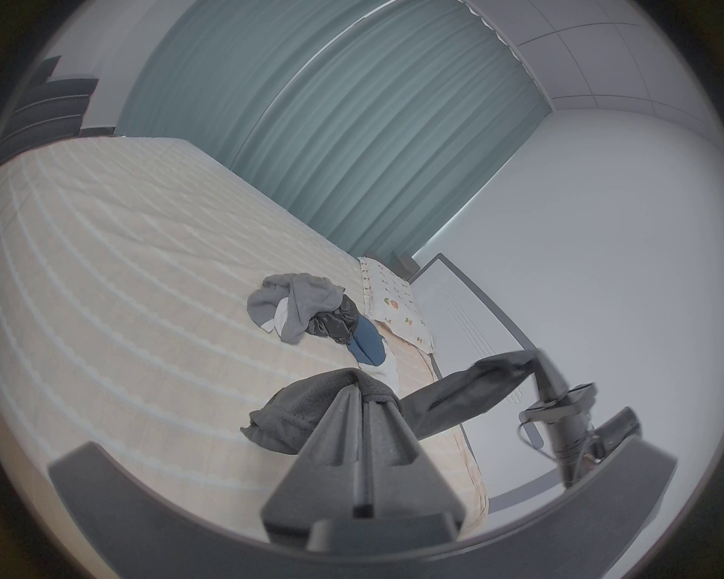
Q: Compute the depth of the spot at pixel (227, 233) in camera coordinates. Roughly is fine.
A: 23 in.
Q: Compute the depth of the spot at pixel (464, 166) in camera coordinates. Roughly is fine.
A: 53 in.
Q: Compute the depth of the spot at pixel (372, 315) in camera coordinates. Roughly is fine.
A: 33 in.
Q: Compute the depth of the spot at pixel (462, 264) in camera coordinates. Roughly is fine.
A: 48 in.
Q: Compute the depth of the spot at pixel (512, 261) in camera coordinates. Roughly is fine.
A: 35 in.
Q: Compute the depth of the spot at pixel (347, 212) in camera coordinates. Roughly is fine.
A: 59 in.
